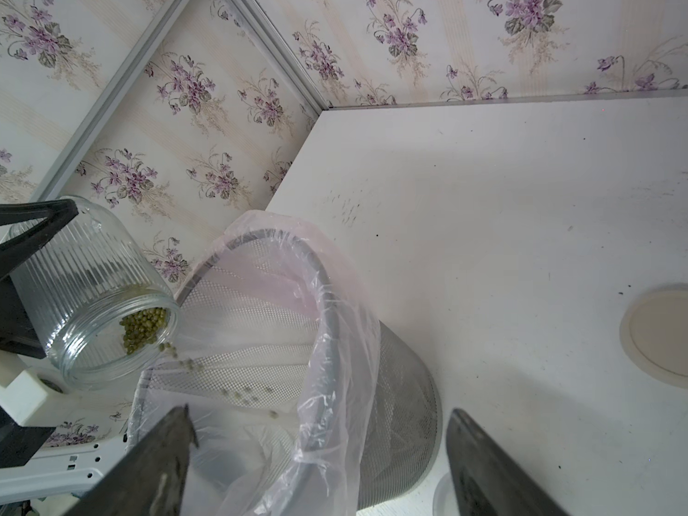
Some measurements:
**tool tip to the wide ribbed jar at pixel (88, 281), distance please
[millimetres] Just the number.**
194

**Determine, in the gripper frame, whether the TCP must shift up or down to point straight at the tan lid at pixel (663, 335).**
down

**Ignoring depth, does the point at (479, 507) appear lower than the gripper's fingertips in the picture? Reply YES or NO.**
YES

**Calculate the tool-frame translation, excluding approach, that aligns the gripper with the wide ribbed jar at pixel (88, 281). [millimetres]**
left by 154, then down by 23

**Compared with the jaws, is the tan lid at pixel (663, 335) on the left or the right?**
right

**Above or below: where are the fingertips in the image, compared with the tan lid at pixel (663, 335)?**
below

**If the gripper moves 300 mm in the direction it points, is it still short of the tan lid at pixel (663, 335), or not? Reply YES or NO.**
NO

